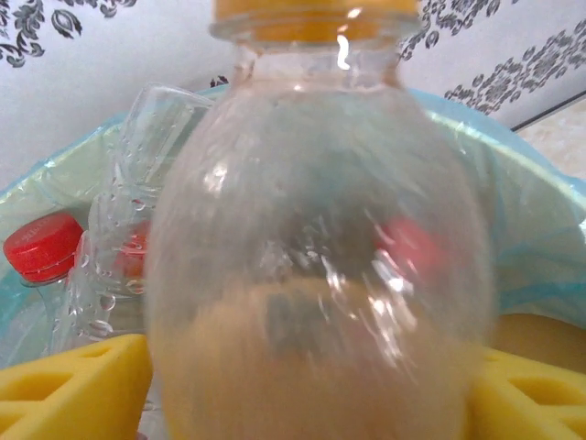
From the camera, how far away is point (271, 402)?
0.065m

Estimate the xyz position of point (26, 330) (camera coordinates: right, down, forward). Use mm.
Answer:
(-128, 53, 175)

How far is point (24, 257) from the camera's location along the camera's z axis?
152 mm

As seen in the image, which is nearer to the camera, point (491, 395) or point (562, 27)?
point (491, 395)

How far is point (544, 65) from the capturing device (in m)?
0.393

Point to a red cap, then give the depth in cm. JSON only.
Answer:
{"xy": [41, 246], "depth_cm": 15.4}

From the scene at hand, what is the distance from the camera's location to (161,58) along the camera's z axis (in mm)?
232

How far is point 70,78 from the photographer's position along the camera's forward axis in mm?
219

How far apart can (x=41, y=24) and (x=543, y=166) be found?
24.4cm

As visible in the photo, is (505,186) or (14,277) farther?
(14,277)

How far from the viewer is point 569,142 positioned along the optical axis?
0.415 meters

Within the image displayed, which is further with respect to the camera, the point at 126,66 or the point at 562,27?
the point at 562,27

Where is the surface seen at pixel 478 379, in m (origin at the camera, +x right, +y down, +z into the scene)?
(0.038, 0.031, 0.072)

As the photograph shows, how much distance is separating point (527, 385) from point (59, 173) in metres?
0.189

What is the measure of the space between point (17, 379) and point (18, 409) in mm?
13

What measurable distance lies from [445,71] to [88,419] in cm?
38.0

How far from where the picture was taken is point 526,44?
35.7cm

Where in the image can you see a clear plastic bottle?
(320, 276)

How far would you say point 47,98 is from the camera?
223 mm
